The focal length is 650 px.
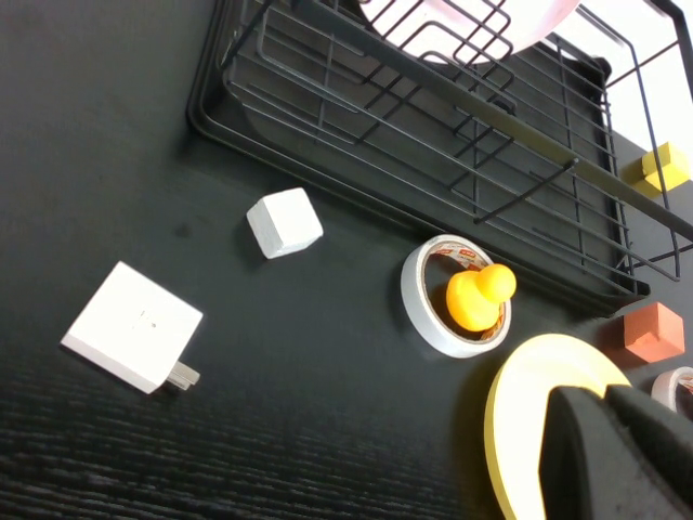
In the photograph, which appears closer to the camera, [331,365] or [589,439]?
[589,439]

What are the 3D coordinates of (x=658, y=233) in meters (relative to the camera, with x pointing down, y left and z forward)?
(-0.040, -0.353, 0.736)

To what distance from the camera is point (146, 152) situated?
0.42 m

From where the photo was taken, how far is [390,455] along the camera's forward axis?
1.386 ft

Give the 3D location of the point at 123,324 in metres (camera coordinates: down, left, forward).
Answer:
(0.029, 0.113, 0.340)

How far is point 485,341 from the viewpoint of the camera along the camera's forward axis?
1.603ft

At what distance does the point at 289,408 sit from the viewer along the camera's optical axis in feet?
1.31

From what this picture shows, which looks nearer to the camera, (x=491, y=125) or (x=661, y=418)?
(x=661, y=418)

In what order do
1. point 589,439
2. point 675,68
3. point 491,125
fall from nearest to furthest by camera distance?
point 589,439
point 491,125
point 675,68

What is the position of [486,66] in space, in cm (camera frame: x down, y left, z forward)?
(-20.4, -14.4, 66.1)

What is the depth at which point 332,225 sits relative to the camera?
0.48 m

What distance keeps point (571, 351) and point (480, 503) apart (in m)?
0.16

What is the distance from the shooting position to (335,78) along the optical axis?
0.53m

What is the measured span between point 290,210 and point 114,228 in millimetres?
110

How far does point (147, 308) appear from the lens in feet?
1.15

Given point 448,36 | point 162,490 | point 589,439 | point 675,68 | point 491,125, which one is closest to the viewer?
point 589,439

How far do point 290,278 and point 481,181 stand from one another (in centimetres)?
22.2

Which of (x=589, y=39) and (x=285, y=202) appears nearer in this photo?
(x=285, y=202)

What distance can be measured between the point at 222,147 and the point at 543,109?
38.0 cm

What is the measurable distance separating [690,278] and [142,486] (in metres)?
0.64

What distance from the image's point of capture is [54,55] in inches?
16.38

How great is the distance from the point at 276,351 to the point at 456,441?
0.479 ft

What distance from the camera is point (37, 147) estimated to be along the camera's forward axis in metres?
0.38
